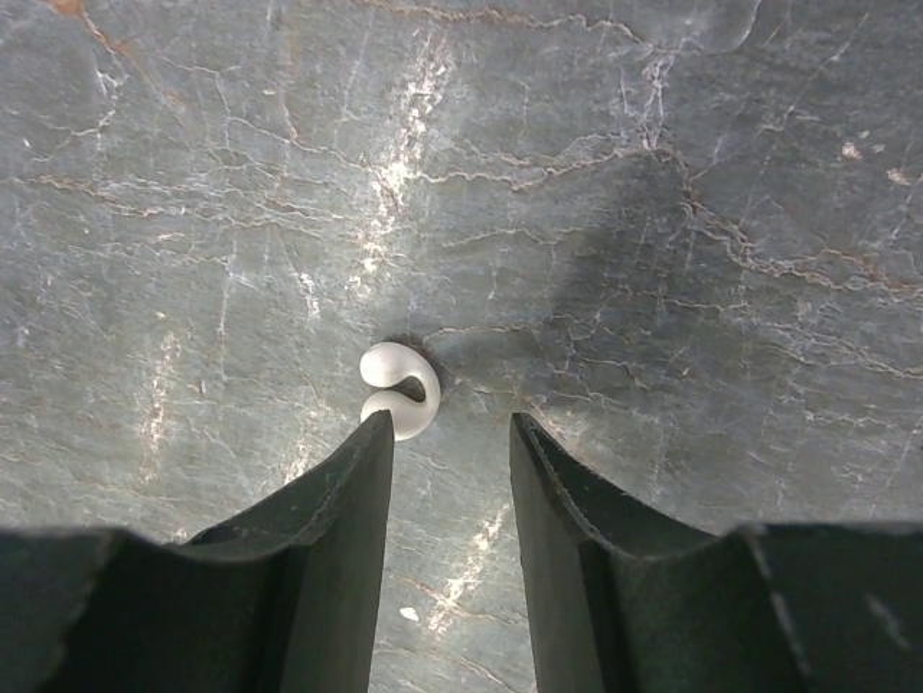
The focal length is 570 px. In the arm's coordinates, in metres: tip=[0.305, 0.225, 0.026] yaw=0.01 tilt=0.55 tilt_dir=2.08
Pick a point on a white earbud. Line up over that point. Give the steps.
White earbud: at (390, 361)
Going straight down, the gripper lands at: (466, 400)
Gap right in the picture ≈ -0.021 m
Gap up in the picture ≈ 0.012 m
Picture right, in the arm's axes = (cos(yaw), sin(yaw)) = (cos(0.01), sin(0.01)) = (1.000, 0.010)
Picture up, in the arm's axes = (-sin(yaw), cos(yaw)) = (-0.010, 1.000)
Move = gap right · picture right + gap up · picture up = -0.021 · (1.000, 0.010) + 0.012 · (-0.010, 1.000) = (-0.021, 0.012) m
Goal = tip + move = (0.305, 0.225) + (-0.021, 0.012) = (0.284, 0.237) m
Distance to move = √((-0.021)² + 0.012²) = 0.024 m
Already lined up (within 0.02 m)? 0.024 ≥ 0.02, so no
